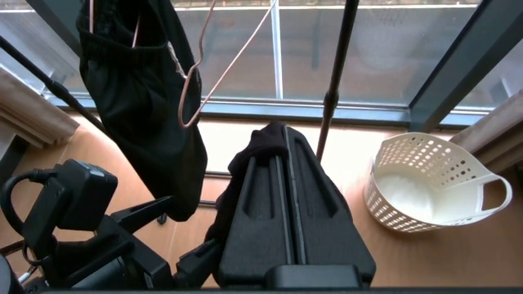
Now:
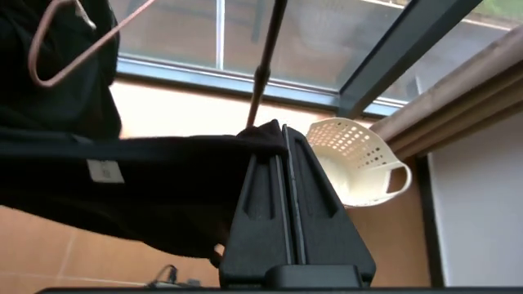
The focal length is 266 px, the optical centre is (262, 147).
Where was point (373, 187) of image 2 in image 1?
[464, 204]
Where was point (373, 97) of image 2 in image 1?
[450, 107]
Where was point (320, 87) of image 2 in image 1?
[387, 104]
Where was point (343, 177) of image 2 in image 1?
[424, 196]
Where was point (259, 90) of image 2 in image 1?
[329, 114]
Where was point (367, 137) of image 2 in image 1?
[448, 150]
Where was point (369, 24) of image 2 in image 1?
[435, 34]
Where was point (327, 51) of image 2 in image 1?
[390, 66]
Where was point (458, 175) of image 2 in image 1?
out of view
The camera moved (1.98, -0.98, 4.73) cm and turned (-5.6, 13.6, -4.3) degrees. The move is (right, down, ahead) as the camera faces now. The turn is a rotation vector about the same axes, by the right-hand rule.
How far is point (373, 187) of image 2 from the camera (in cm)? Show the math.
Same point in image 1: (464, 204)
Lens distortion: small
With the camera's turn undone = (464, 204) rotated by (5.6, -13.6, 4.3) degrees = (373, 182)
Disparity in y = 182 - 187 = -5 px, too small to triangulate
Depth by eye: about 112.4 cm
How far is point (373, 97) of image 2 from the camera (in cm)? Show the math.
Same point in image 1: (450, 107)
Lens distortion: small
With the camera's turn undone = (450, 107) rotated by (5.6, -13.6, 4.3) degrees = (373, 97)
Disparity in x = 373 - 373 = 0 px, too small to triangulate
Depth by eye: about 122.2 cm
